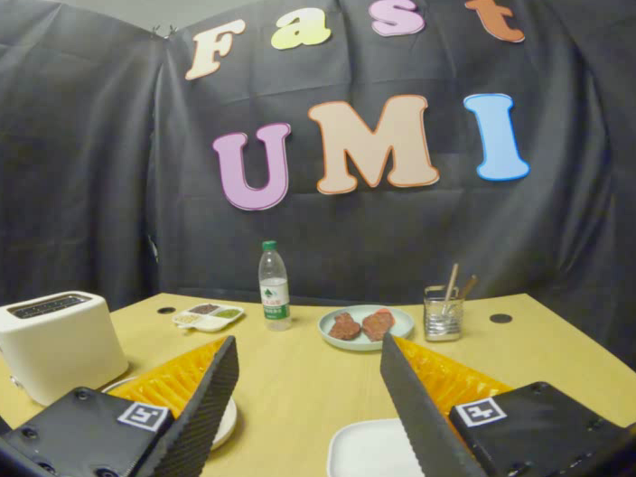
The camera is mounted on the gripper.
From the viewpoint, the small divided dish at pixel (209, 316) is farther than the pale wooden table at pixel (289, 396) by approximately thirty-two centimetres.
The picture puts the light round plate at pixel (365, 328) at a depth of sixty-two centimetres.
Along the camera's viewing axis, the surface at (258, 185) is one hundred one centimetres out.
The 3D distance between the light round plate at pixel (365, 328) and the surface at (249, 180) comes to seventy centimetres.
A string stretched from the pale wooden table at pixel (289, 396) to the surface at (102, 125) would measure one hundred eighteen centimetres.
